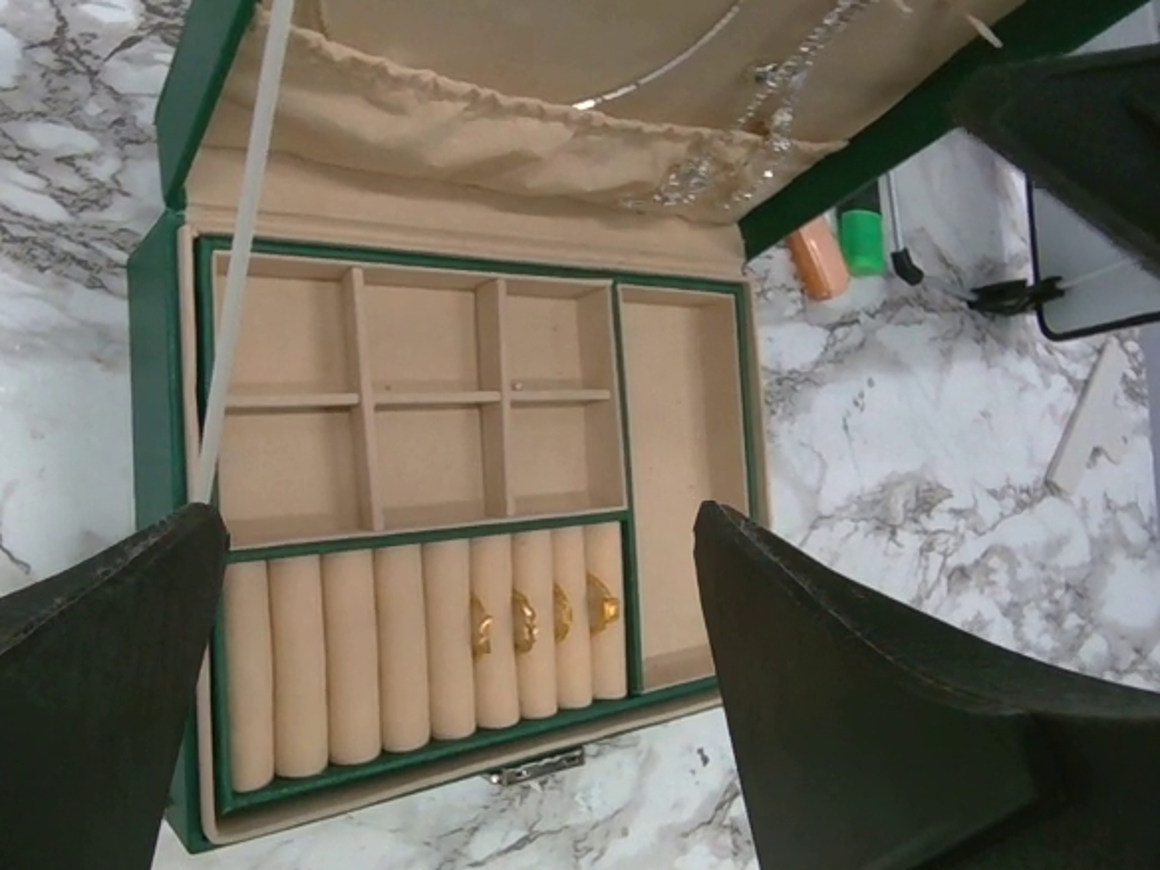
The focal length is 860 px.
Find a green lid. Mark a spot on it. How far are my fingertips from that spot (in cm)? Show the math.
Where the fingertips would meet: pixel (457, 522), depth ≈ 14.9 cm
Green lid: pixel (861, 223), depth ≈ 47.5 cm
Ahead = object depth - fingertip depth = 47.5 - 14.9 = 32.6 cm
Right of the fingertips ≈ 20.8 cm
Down from the fingertips ≈ -12.4 cm
Total distance = √(ahead² + right² + down²) = √(32.6² + 20.8² + (-12.4)²) = 40.6 cm
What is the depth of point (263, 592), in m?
0.239
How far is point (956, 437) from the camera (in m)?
0.533
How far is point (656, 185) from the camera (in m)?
0.286
